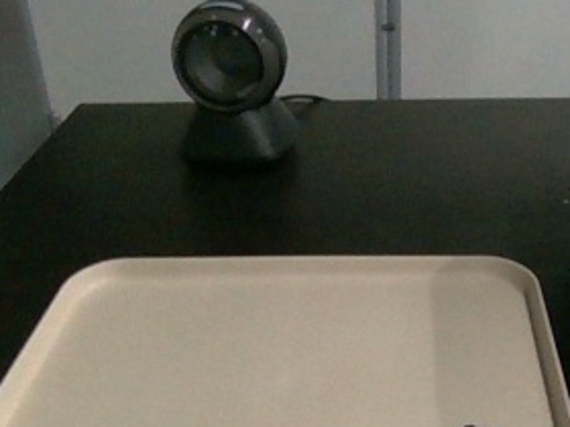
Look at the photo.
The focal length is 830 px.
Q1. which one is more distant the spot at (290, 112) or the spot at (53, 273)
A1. the spot at (290, 112)

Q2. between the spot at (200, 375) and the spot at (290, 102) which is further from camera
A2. the spot at (290, 102)

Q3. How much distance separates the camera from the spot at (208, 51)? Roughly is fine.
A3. roughly 69 centimetres

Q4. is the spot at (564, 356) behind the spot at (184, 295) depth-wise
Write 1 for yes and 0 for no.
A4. 0

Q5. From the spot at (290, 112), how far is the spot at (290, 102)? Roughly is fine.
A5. roughly 9 centimetres

